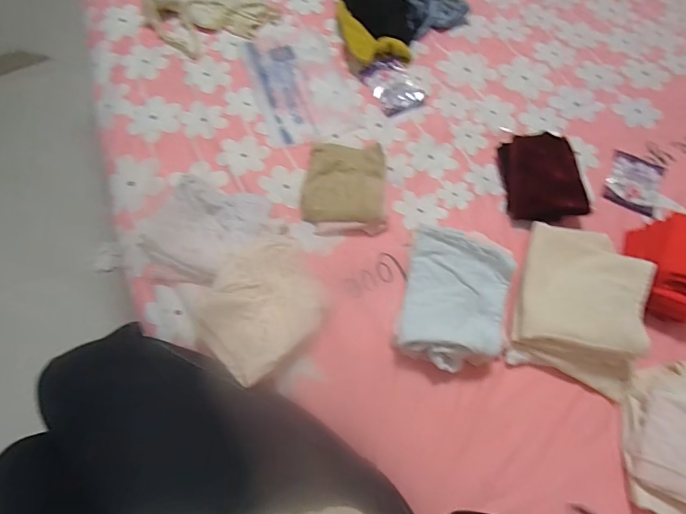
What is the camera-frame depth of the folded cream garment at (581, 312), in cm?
52.2
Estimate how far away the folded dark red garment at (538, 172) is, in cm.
61.4
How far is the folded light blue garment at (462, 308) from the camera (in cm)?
53.2
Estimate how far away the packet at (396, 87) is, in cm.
70.9
